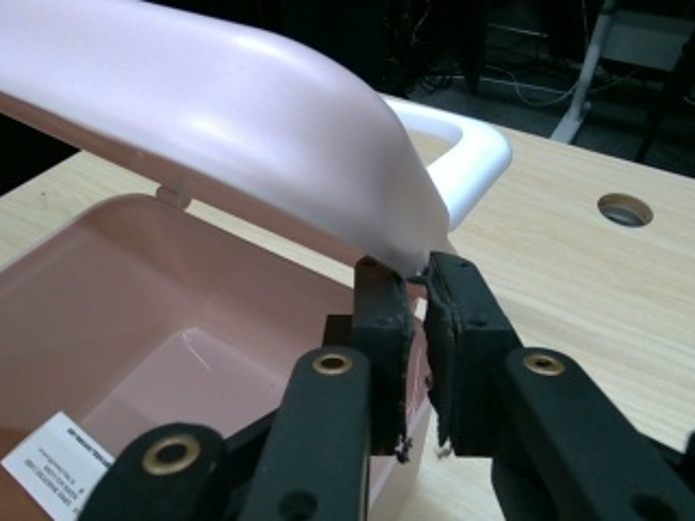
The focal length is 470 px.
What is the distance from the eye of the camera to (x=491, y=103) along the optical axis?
5.933 ft

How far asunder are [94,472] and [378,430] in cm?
17.6

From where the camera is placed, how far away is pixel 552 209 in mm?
441

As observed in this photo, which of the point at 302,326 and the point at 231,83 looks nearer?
the point at 231,83

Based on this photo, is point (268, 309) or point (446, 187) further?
point (268, 309)

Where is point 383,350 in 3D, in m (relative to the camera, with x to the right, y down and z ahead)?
(0.006, 0.015, 0.078)

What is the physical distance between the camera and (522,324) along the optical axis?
352 mm

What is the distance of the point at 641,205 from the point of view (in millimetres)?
445

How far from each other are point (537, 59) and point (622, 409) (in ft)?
6.67

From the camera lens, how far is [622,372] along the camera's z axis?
0.32 metres

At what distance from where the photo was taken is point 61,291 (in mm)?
274

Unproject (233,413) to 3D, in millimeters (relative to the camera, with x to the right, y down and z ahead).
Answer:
(-75, 102, 317)

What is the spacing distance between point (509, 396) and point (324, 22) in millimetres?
1596

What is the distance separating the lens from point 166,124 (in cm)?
7.5

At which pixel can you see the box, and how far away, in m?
(129, 283), 0.311 m

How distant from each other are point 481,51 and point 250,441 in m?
1.87

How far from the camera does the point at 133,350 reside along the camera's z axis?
1.107 ft

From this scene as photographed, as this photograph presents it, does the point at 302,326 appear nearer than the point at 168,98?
No
